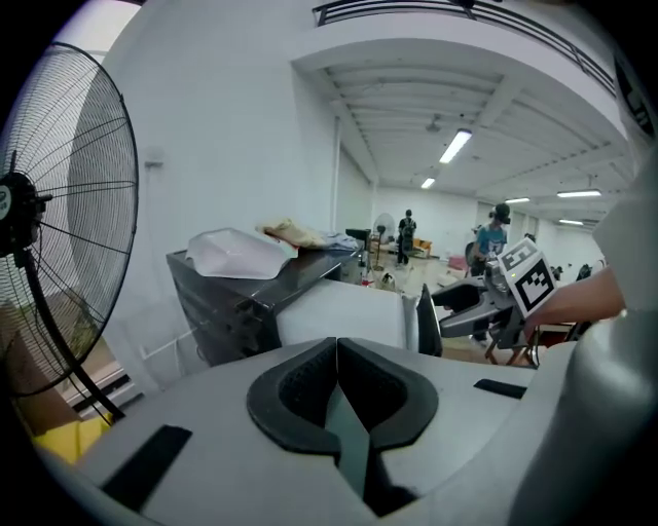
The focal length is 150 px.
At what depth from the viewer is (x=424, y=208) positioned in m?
4.831

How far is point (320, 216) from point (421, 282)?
267.6 centimetres

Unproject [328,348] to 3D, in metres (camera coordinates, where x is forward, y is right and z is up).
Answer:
(0.091, -0.003, -0.055)

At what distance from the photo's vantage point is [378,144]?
2.866 m

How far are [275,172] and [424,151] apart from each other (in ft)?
11.155

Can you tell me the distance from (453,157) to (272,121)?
371.1 centimetres

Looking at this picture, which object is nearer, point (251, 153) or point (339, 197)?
point (251, 153)

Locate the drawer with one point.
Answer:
(344, 312)

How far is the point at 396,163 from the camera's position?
3.689 meters

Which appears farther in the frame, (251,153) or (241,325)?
(251,153)

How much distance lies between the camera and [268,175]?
102.8cm

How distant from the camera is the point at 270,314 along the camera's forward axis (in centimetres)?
19.2

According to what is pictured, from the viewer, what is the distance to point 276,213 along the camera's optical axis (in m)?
1.185

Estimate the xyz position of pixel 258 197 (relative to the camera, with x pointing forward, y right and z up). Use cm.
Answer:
(99.4, -52.0, 45.2)

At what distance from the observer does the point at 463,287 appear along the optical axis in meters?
0.236

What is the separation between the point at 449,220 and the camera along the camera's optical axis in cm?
456.4

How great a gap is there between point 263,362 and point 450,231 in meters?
6.204

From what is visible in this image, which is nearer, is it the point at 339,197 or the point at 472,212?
the point at 339,197
